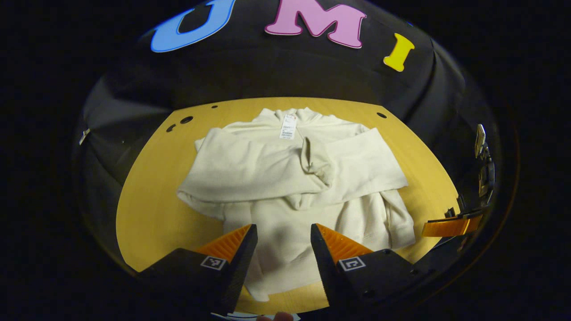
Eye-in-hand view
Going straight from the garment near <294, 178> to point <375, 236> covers 18.8 cm.
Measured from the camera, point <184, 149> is 33.1 cm away.
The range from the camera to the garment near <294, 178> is 23.9 cm.
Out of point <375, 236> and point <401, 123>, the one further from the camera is point <401, 123>.
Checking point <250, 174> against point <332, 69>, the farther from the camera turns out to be point <332, 69>.
